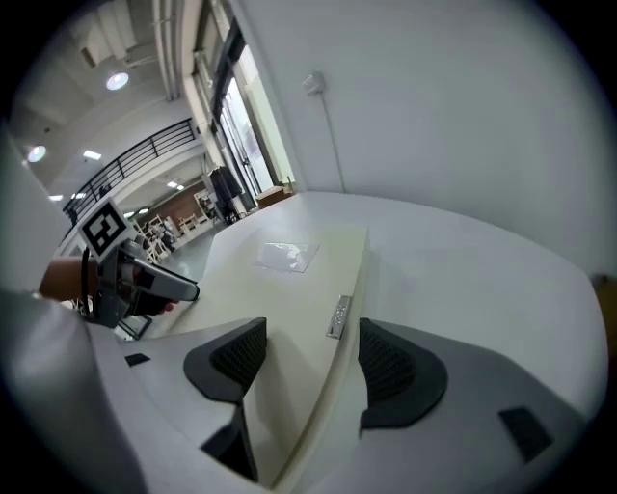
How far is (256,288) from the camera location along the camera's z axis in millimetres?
137

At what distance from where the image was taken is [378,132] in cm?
38.8

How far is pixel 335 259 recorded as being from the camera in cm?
13.8

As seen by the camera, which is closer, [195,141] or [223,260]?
[223,260]

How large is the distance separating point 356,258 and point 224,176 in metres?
3.297

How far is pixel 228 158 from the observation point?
8.927 feet

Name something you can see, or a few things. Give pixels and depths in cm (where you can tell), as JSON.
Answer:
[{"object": "folder", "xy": [281, 290], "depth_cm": 12.8}, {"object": "clip", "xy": [339, 315]}]

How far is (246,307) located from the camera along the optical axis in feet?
0.407

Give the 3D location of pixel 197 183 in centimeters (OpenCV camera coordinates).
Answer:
(-390.6, -223.5, 419.6)

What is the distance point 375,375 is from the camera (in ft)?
0.202

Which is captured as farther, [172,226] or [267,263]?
[172,226]

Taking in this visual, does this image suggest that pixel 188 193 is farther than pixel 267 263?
Yes

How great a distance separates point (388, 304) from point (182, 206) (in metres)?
6.318

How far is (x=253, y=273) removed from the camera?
5.99 inches

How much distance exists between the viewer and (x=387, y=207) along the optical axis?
1.278ft

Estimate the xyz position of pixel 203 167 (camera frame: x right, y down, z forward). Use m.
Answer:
(-3.353, -2.573, 3.785)

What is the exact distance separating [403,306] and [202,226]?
19.684 feet

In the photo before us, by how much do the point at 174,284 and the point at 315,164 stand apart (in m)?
0.771
